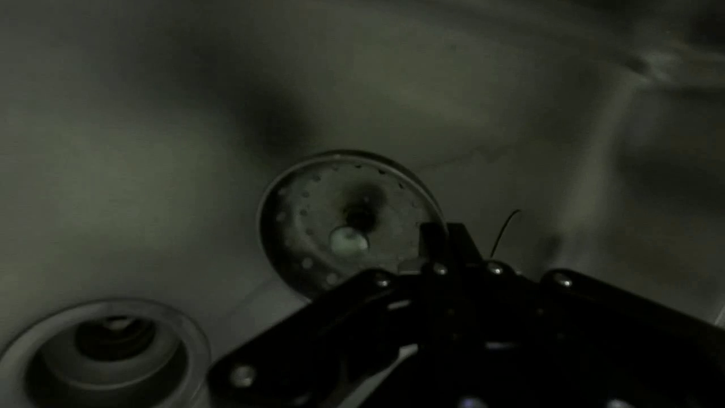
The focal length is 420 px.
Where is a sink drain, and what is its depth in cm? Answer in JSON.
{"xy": [114, 353], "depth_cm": 29.8}
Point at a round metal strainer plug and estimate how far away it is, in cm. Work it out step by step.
Location: (346, 207)
Opposite edges: (261, 243), (427, 190)
Size in pixels = √((427 − 261)² + (243 − 190)²) = 174 px
Physical size ≈ 7.6 cm
Depth = focal length × physical size / size in pixels = 420 × 7.6 / 174 = 18.3 cm
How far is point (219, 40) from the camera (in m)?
0.202
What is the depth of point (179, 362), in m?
0.299
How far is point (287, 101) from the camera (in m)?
0.229
